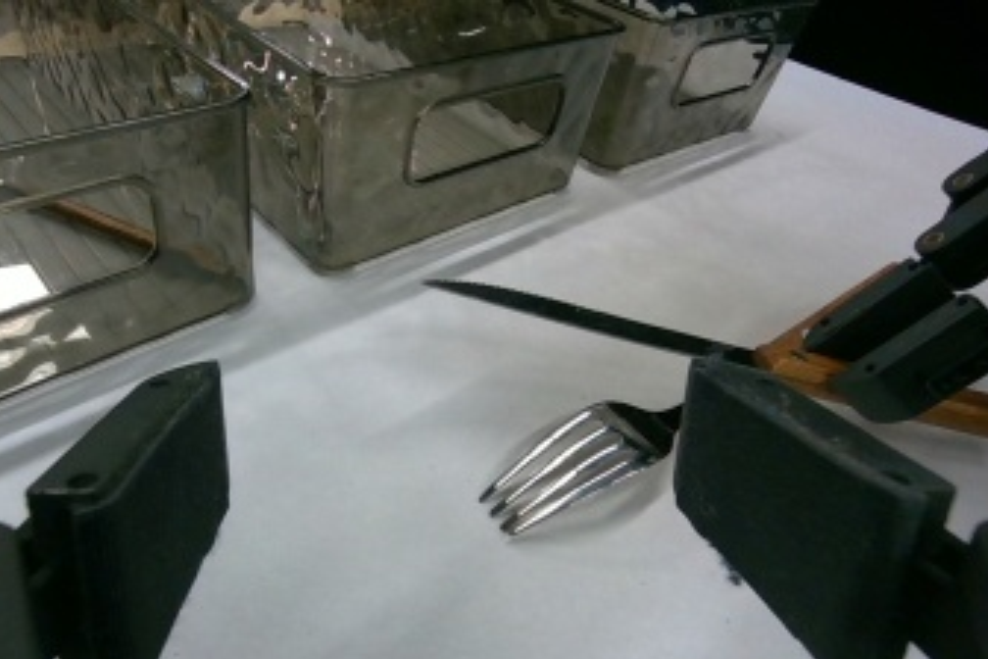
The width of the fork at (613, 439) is 2 centimeters.
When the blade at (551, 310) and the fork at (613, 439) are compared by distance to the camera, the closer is the fork.
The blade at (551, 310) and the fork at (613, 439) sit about 6 centimeters from each other.
